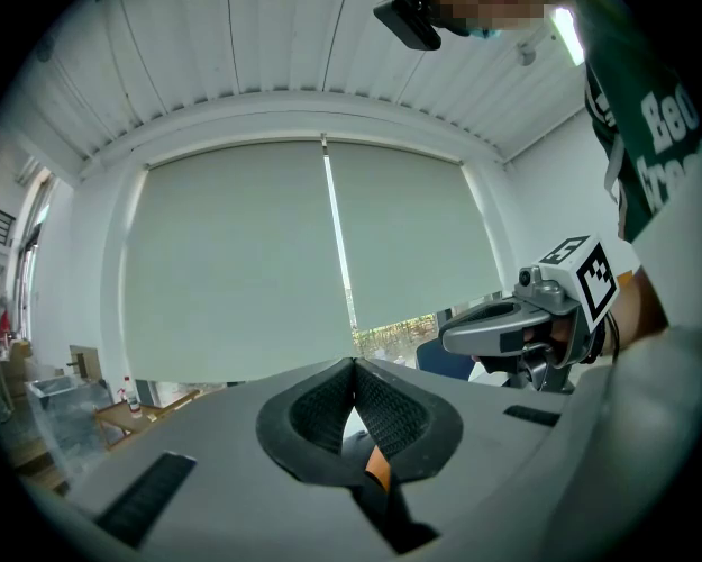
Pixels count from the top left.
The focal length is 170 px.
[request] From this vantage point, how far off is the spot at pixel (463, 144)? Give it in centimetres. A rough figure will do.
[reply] Roughly 166 centimetres.
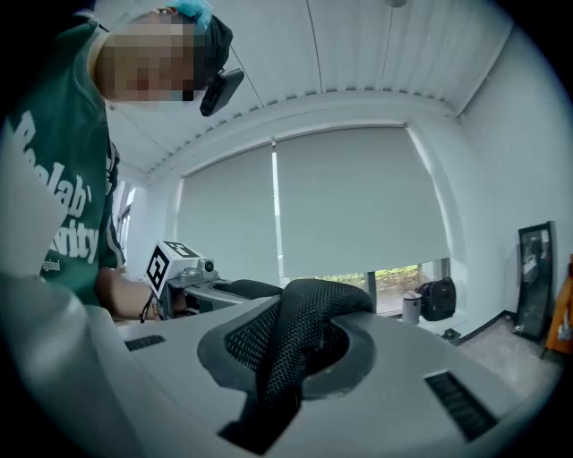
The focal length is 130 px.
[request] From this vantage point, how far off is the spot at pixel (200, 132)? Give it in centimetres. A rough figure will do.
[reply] Roughly 164 centimetres.
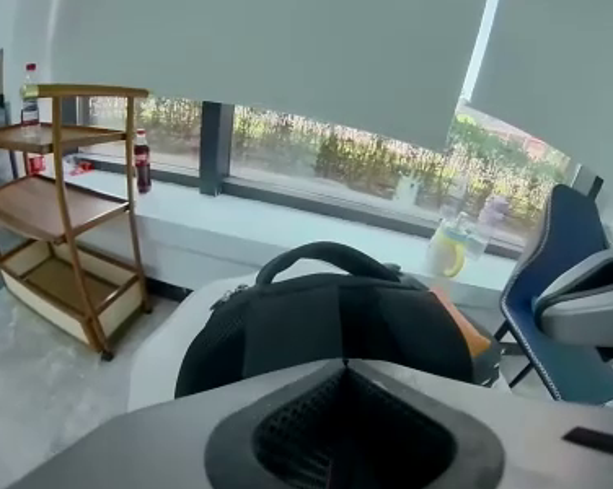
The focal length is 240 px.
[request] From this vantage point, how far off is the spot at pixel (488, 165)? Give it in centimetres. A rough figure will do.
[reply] Roughly 91 centimetres.
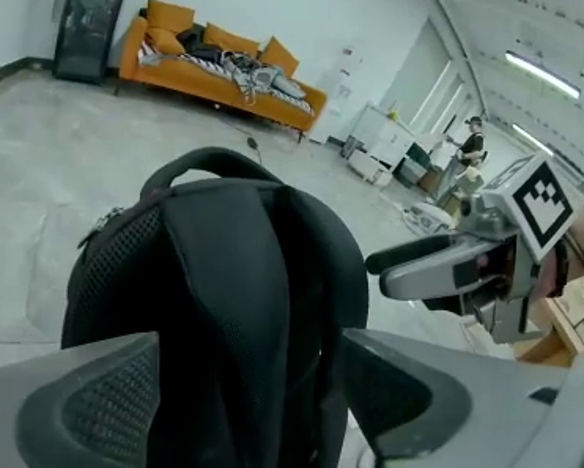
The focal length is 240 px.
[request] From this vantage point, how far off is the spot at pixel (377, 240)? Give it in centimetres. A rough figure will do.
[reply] Roughly 157 centimetres.
